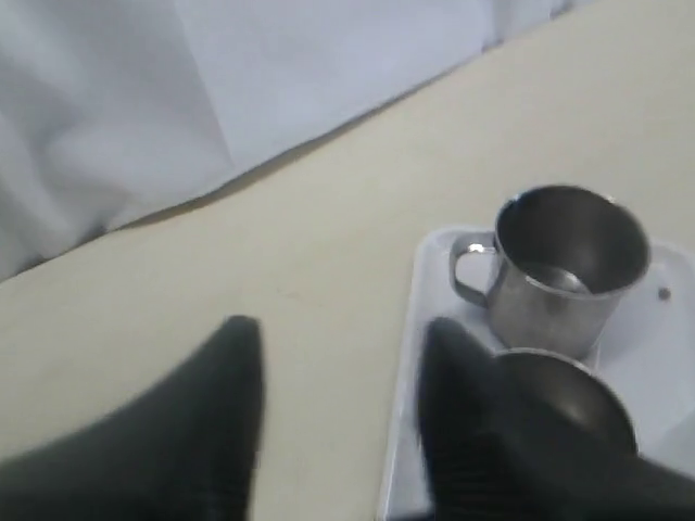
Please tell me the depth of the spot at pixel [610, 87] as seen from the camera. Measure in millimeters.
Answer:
The camera sees the spot at pixel [610, 87] at a depth of 536 millimeters.
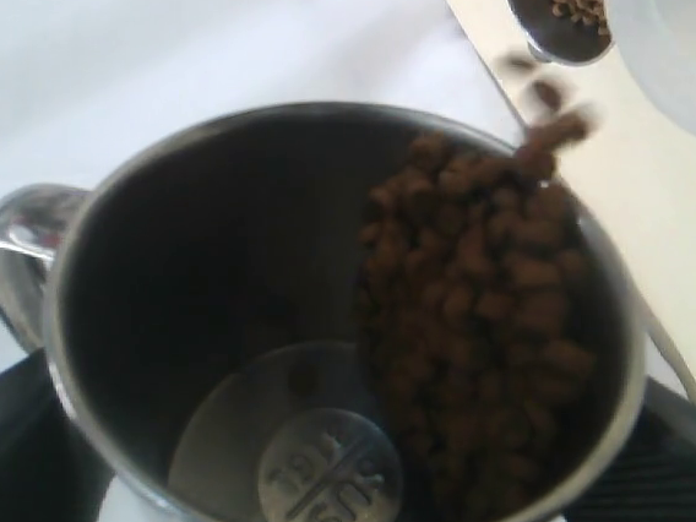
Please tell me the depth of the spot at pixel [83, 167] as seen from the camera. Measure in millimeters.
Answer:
The camera sees the spot at pixel [83, 167] at a depth of 460 millimeters.
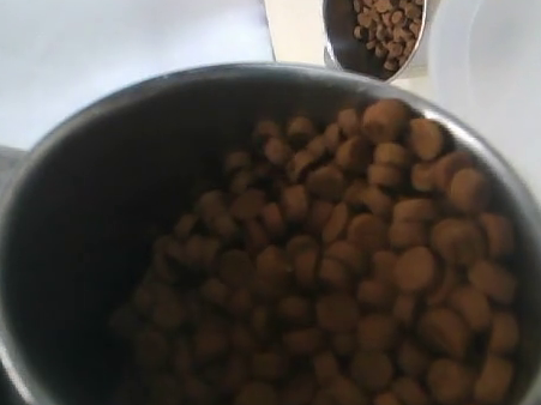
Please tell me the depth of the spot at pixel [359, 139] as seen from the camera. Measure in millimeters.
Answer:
The camera sees the spot at pixel [359, 139] at a depth of 117 millimeters.
